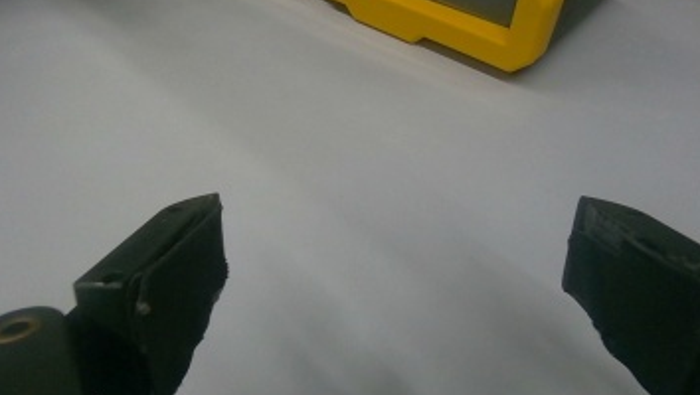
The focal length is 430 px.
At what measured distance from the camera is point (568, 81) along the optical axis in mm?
245

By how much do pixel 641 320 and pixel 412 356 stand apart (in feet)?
0.290

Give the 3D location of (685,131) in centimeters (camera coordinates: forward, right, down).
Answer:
(21.5, 17.0, -3.4)

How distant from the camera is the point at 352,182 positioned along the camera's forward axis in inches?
7.93

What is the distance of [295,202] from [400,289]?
0.204 ft

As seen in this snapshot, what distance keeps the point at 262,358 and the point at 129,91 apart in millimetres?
185

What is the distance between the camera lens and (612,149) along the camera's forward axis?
20.9 centimetres

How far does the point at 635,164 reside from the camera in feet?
0.664

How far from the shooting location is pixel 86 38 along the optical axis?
11.49 inches

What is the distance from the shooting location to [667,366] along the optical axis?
0.224 feet

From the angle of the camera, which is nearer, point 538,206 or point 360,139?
point 538,206

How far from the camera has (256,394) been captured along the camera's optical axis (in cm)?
14.3

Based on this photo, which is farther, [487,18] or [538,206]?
[487,18]

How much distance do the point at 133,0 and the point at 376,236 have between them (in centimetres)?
28.3

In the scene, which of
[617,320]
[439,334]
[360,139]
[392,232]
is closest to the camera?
[617,320]

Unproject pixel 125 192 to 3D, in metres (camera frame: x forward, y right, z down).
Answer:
(0.202, -0.106, -0.002)

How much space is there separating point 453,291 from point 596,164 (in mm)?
101

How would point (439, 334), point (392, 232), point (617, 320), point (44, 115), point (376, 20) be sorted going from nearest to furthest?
point (617, 320) < point (439, 334) < point (392, 232) < point (44, 115) < point (376, 20)

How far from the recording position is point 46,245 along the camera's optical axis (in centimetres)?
18.4

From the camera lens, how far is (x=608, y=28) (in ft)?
0.920

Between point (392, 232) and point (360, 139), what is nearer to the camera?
point (392, 232)

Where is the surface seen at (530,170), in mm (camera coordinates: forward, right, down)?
(202, 86, -13)

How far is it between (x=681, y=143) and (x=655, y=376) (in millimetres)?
188
